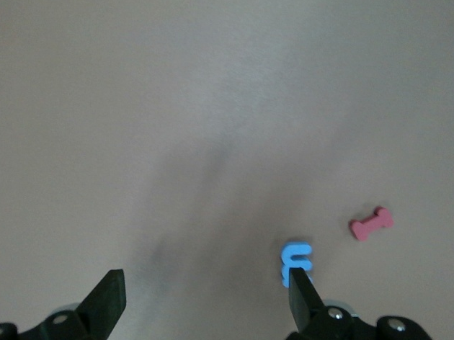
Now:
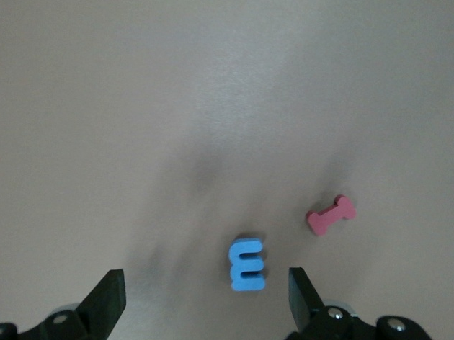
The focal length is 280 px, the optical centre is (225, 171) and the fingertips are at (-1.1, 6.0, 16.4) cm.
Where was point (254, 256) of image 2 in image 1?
[302, 258]
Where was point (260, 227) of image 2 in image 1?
[308, 232]
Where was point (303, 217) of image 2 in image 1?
[346, 224]
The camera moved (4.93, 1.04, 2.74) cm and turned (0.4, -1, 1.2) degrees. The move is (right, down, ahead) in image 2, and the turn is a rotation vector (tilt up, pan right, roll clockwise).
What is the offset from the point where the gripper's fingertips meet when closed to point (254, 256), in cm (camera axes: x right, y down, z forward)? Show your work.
Match in image 1: (302, 258)
Lens distortion: small
Without the rotation = (302, 258) rotated by (-0.4, 1, -1.2) degrees = (309, 259)
Disparity in x = 309 - 254 = 55 px
Pixels from centre = 309 - 225 = 84 px
Depth = (focal length * move right - pixels from centre * move ahead) / disparity = (280 * 4.93 - 84 * 2.74) / 55 = (1380.4 - 230.16) / 55 = 1150.24 / 55 = 20.9 cm
Right of the camera = (x - centre x) * depth / focal length = (254 - 225) * 20.9 / 280 = 2.2 cm
Down from the camera = (y - centre y) * depth / focal length = (256 - 171) * 20.9 / 280 = 6.3 cm
Offset = (right, down, depth) - fingertips = (2.2, 6.3, 20.9) - (-1.1, 6.0, 16.4) = (3.3, 0.3, 4.5) cm
Between the fingers? no
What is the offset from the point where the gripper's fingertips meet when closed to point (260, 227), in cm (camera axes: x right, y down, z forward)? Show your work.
Match in image 1: (308, 232)
Lens distortion: small
Without the rotation = (308, 232) rotated by (-0.4, 1, -1.2) degrees = (315, 233)
Disparity in x = 315 - 260 = 55 px
Pixels from centre = 315 - 225 = 90 px
Depth = (focal length * move right - pixels from centre * move ahead) / disparity = (280 * 4.93 - 90 * 2.74) / 55 = (1380.4 - 246.6) / 55 = 1133.8 / 55 = 20.6 cm
Right of the camera = (x - centre x) * depth / focal length = (260 - 225) * 20.6 / 280 = 2.6 cm
Down from the camera = (y - centre y) * depth / focal length = (227 - 171) * 20.6 / 280 = 4.1 cm
Offset = (right, down, depth) - fingertips = (2.6, 4.1, 20.6) - (-1.1, 6.0, 16.4) = (3.7, -1.9, 4.2) cm
Between the fingers? no
